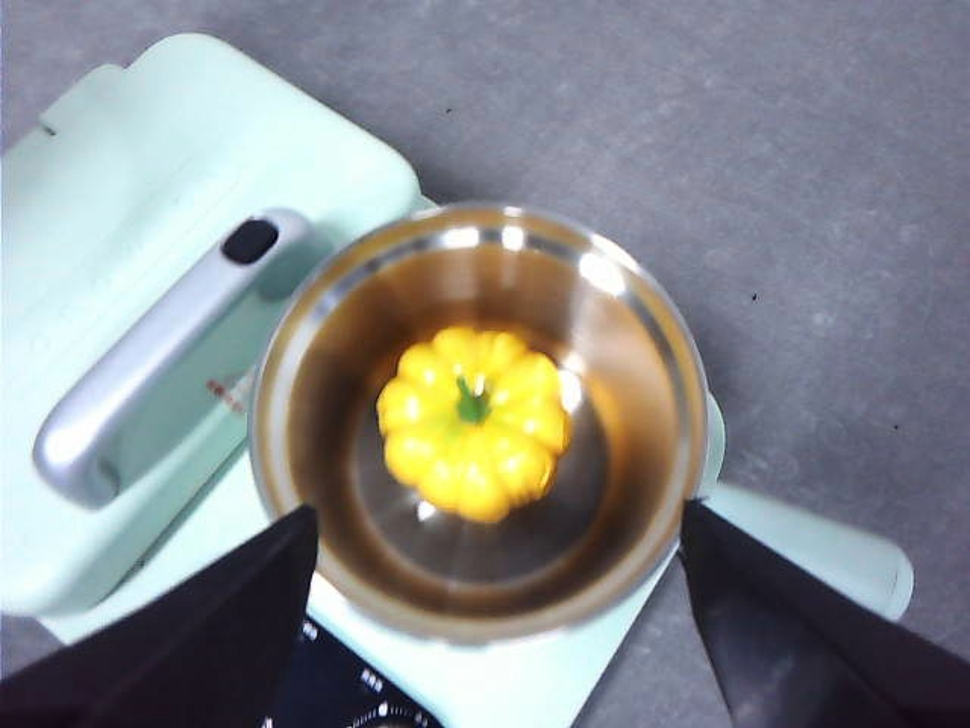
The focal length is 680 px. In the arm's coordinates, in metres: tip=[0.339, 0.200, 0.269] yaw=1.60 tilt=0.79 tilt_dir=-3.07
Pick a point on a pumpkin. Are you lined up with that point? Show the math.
Pumpkin: pixel (473, 420)
Where the gripper would land, going straight down: (507, 592)
Error right in the picture ≈ -0.014 m
Error up in the picture ≈ 0.064 m
Picture right, in the arm's axes = (cos(yaw), sin(yaw)) = (cos(1.60), sin(1.60)) = (-0.029, 1.000)
Picture up, in the arm's axes = (-sin(yaw), cos(yaw)) = (-1.000, -0.029)
Move = error right × picture right + error up × picture up = -0.014 × (-0.029, 1.000) + 0.064 × (-1.000, -0.029) = (-0.064, -0.016) m
Goal = tip + move = (0.339, 0.200) + (-0.064, -0.016) = (0.275, 0.184) m
Length of the move = √((-0.064)² + (-0.016)²) = 0.066 m
Lined up (within 0.02 m)? 0.066 ≥ 0.02, so no
